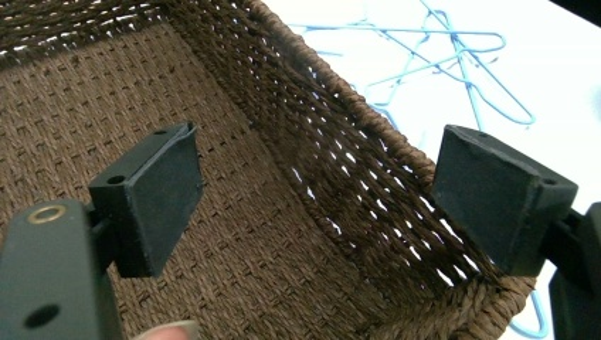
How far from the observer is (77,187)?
0.734ft

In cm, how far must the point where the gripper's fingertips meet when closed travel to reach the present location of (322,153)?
8.2

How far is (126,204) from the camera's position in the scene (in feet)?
0.22

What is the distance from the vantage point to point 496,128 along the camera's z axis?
12.58 inches

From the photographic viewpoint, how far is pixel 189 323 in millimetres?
179

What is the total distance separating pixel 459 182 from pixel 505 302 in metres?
0.05

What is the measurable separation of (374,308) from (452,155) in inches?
5.88

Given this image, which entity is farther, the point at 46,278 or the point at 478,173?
the point at 478,173

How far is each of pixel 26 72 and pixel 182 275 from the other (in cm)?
23.9

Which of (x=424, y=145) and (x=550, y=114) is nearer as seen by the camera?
(x=424, y=145)

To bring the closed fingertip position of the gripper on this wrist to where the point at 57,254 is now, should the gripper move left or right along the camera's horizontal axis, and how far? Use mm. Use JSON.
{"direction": "left", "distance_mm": 49}

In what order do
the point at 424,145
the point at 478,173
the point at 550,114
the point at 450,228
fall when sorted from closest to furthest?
the point at 478,173
the point at 450,228
the point at 424,145
the point at 550,114

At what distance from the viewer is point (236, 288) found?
20.2 centimetres

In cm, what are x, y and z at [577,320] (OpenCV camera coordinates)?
(5.5, 3.0, 6.1)

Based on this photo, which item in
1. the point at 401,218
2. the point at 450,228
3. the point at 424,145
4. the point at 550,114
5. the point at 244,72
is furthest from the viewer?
the point at 550,114

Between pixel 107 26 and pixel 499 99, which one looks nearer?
pixel 107 26

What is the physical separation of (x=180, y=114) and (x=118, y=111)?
0.171 feet

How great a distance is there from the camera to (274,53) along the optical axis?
0.18m

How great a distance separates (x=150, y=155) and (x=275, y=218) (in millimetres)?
159

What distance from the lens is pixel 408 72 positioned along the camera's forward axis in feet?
1.14

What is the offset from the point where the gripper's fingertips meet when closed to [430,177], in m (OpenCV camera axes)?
(0.048, 0.008, 0.017)

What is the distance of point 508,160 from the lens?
0.07 m

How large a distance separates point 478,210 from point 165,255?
3.35 inches

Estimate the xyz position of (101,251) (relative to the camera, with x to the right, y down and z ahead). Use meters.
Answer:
(-0.042, 0.017, 0.065)

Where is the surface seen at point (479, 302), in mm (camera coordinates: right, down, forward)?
(66, 49, 112)

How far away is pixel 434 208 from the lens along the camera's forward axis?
130 mm

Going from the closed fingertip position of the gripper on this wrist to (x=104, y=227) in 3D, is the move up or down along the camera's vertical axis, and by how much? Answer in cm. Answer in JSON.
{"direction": "down", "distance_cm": 1.7}
